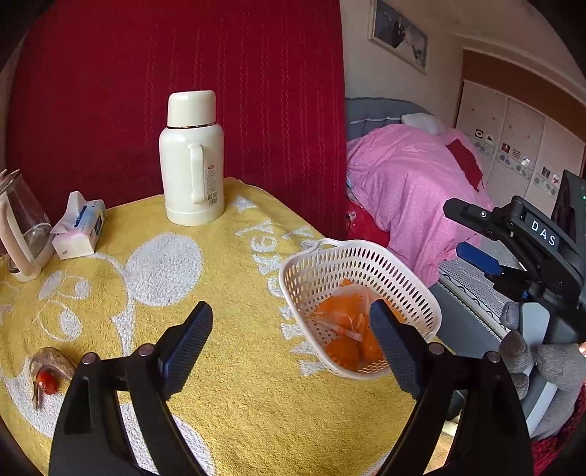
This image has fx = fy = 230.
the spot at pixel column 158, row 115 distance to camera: 65.7 centimeters.
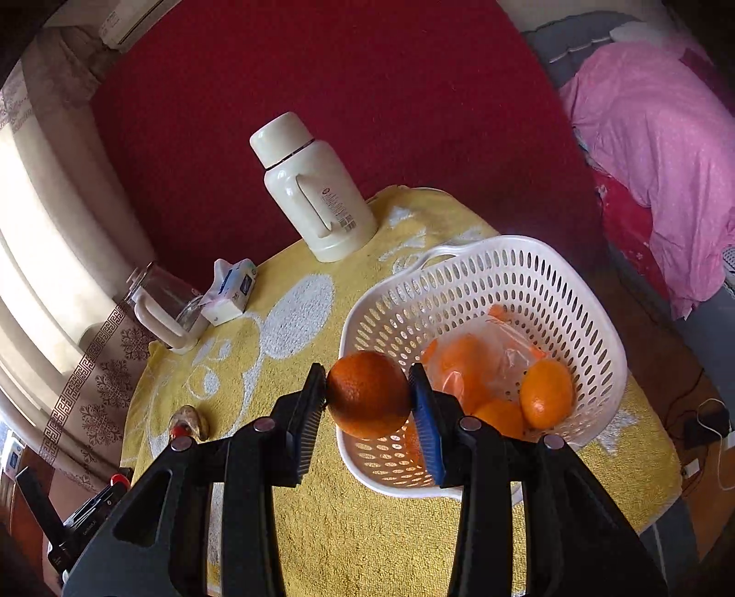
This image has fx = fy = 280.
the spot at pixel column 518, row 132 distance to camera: 73.3 centimeters.
